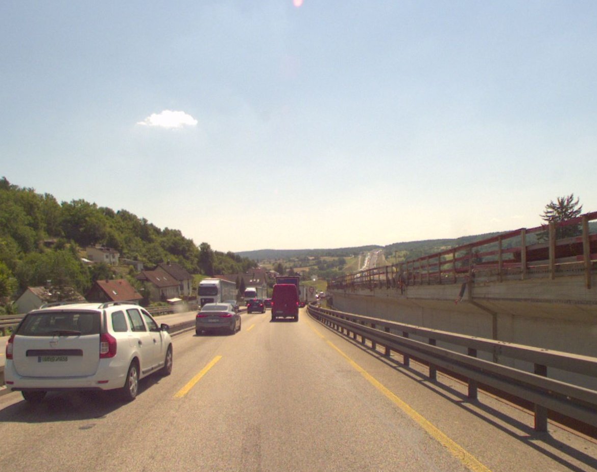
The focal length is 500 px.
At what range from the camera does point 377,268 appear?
3966cm

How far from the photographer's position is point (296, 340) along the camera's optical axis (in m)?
18.7

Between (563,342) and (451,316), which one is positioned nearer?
(563,342)

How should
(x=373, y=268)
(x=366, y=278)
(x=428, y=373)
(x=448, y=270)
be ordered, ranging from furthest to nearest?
(x=366, y=278)
(x=373, y=268)
(x=448, y=270)
(x=428, y=373)

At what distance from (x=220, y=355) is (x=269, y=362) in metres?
2.29

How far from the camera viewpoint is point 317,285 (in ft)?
215

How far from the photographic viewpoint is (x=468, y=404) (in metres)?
7.17

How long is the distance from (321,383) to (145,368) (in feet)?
10.5

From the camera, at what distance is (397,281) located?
33.4 metres

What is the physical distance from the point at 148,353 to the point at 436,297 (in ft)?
66.7

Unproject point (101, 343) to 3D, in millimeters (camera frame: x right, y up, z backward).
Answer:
(-2633, -1401, -6296)

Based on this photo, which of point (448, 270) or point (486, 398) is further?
point (448, 270)

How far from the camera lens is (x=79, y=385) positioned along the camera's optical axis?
5972 millimetres

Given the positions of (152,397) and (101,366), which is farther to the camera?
(152,397)

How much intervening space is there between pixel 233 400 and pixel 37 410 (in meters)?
2.78

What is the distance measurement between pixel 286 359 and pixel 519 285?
31.1ft

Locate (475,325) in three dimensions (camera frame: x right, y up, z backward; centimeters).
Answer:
(823, -417, -2362)

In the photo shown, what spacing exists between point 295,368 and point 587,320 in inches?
392

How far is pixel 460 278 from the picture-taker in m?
22.9

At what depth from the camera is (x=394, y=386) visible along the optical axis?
8.72m

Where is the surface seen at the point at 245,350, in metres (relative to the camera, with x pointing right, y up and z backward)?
(-1.66, -3.50, -15.00)

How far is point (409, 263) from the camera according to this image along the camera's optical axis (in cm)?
3090

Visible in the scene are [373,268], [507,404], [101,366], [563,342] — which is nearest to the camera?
[101,366]
